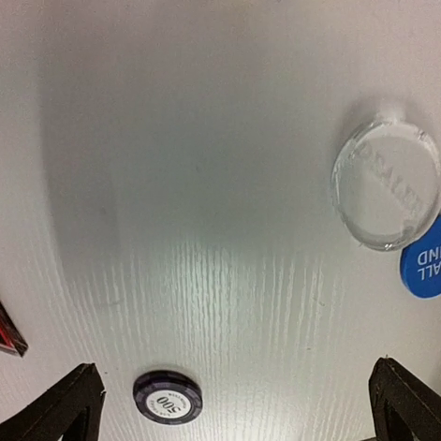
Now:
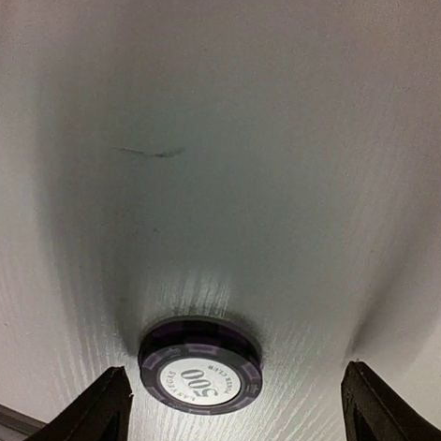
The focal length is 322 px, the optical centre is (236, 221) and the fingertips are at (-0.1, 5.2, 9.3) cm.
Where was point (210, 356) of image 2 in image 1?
[167, 388]
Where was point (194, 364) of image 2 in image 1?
[161, 394]
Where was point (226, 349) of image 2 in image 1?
[174, 383]
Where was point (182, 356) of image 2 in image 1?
[153, 390]
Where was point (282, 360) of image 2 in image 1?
[207, 383]
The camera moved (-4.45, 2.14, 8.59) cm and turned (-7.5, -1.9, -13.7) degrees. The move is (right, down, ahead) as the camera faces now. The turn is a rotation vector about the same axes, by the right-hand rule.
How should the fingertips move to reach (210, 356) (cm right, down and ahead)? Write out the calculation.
In image 1: (167, 388)
Lens distortion: too large to triangulate
Depth ~ 8.9 cm
Right of the camera ~ -0.8 cm
Down from the camera ~ 4.0 cm
Offset = (right, down, depth) - fingertips = (-0.8, 4.0, 8.9) - (-0.1, 5.2, 9.3) = (-0.7, -1.2, -0.4) cm
Between the fingers? maybe
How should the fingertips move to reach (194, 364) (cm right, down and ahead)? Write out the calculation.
In image 1: (161, 394)
Lens distortion: too large to triangulate
Depth ~ 9.1 cm
Right of the camera ~ -1.3 cm
Down from the camera ~ 4.3 cm
Offset = (right, down, depth) - fingertips = (-1.3, 4.3, 9.1) - (-0.1, 5.2, 9.3) = (-1.2, -0.9, -0.2) cm
Between the fingers? yes
